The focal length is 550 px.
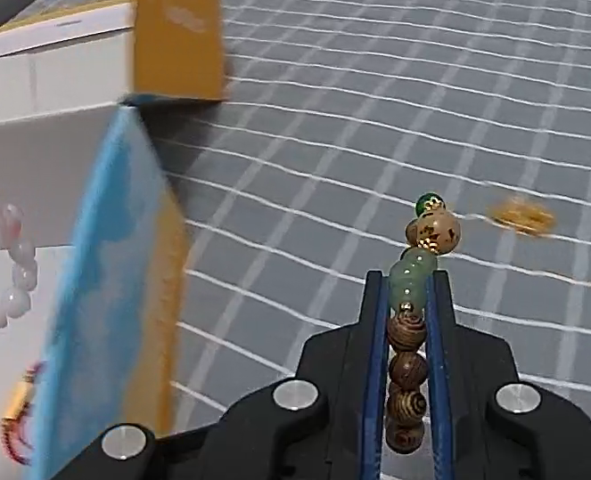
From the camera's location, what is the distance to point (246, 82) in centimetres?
52.7

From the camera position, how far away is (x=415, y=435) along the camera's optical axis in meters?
0.109

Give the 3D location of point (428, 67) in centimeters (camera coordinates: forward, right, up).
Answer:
(49.4, 12.5, 16.5)

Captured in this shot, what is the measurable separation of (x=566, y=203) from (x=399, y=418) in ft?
0.994

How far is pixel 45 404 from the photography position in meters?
0.196

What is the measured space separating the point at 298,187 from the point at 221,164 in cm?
7.3

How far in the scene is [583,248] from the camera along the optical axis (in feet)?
1.058

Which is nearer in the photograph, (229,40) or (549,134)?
(549,134)

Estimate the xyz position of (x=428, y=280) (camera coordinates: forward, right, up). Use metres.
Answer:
(0.116, 0.028, -0.009)

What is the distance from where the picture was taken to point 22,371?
1.132ft

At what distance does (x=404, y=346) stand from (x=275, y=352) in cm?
21.9

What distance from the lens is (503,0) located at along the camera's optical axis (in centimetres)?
56.3

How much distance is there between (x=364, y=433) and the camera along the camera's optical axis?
7.6 cm

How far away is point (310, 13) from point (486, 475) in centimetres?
62.2

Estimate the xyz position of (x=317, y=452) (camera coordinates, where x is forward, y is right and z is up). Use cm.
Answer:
(7.4, 0.2, -3.0)

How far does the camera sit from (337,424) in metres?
0.078

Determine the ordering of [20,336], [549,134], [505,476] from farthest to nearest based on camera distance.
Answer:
[549,134] → [20,336] → [505,476]

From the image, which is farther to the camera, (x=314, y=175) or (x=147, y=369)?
(x=314, y=175)

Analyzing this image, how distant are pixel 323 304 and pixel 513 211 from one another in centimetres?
14.4

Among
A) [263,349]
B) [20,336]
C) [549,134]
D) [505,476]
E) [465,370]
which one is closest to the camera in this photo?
[505,476]

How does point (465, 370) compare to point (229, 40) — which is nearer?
point (465, 370)

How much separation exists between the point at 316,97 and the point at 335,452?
1.454 ft

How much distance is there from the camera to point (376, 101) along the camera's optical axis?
0.468m
